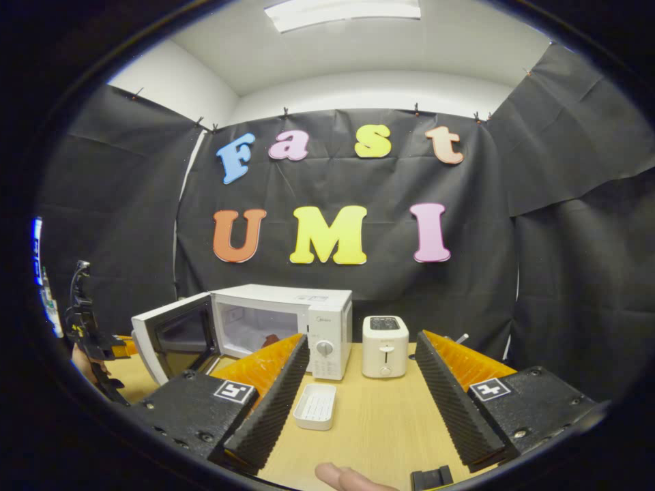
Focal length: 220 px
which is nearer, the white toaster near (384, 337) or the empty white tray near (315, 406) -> empty white tray
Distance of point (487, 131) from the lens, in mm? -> 887
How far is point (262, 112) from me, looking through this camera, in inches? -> 51.7
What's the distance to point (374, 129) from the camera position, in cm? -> 109.8
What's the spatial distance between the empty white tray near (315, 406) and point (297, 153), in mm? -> 1263
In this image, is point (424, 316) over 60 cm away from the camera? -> Yes
